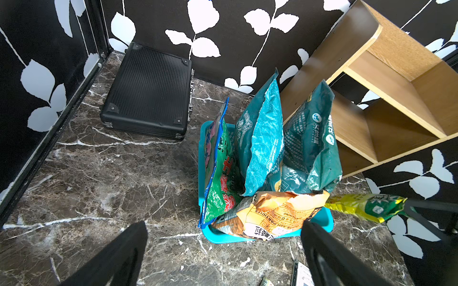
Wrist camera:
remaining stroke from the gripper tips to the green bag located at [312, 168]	0.142 meters
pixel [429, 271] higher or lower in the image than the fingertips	lower
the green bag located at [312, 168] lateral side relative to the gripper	right
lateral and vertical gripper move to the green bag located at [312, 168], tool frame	right by 0.137 meters / down by 0.064 meters
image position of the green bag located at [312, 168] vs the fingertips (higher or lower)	higher
